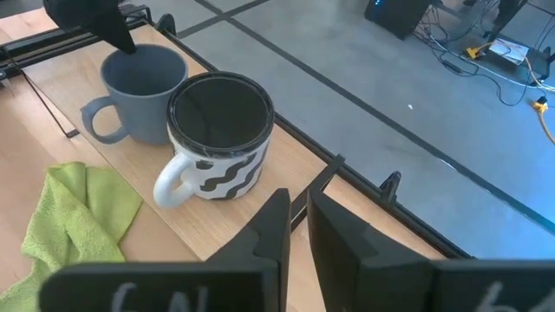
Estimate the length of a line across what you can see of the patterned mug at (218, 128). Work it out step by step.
Real size: about 13.6 cm
Edges: (206, 198), (228, 73)
Size in pixels = sqrt((228 - 206)^2 + (198 - 73)^2) = 127 px
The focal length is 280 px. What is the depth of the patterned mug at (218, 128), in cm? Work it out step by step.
Distance from the camera = focal length * real size / size in pixels = 280 * 13.6 / 127 = 30.0 cm
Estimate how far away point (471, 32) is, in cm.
253.4
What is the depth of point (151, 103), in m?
0.28
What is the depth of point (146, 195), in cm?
31.2
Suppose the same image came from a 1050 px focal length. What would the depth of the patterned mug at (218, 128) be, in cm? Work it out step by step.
Distance from the camera = focal length * real size / size in pixels = 1050 * 13.6 / 127 = 112.4 cm
